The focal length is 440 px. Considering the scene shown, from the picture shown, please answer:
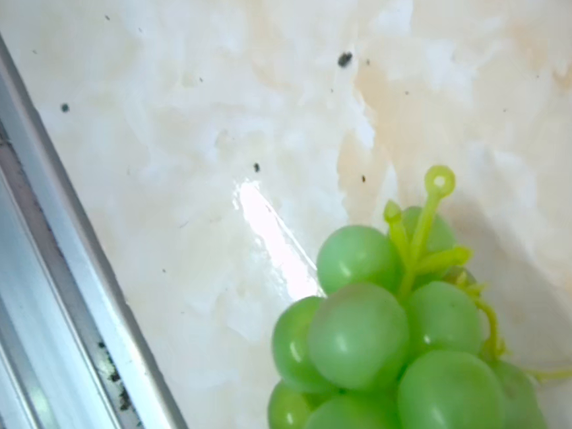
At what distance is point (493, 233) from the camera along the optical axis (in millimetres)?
120

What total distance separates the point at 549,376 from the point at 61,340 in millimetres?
164

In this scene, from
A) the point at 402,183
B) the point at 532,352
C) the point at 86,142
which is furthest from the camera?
the point at 86,142

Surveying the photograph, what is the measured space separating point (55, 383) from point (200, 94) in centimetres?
10.8

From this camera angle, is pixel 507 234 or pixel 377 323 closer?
pixel 377 323

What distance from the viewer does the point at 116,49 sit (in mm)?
180

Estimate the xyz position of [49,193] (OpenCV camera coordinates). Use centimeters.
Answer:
(-8.1, -0.6, 18.7)

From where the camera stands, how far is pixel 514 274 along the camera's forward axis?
0.116 metres

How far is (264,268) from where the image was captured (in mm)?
149

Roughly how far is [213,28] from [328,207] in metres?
0.071

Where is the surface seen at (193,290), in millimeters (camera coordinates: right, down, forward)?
(-29, 24, 159)

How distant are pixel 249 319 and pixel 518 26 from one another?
119 millimetres

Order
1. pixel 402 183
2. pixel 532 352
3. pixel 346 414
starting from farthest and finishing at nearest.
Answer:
pixel 402 183 → pixel 532 352 → pixel 346 414

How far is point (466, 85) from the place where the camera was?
127mm

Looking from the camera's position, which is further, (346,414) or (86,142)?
(86,142)

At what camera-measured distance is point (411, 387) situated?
0.068 meters

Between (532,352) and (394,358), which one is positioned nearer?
(394,358)

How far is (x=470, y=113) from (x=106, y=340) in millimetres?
142

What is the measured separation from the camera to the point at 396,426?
0.068 metres

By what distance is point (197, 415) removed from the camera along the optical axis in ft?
0.507

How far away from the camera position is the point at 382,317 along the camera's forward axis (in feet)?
0.238

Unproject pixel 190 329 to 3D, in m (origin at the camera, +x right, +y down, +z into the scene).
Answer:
(-0.030, 0.036, 0.158)
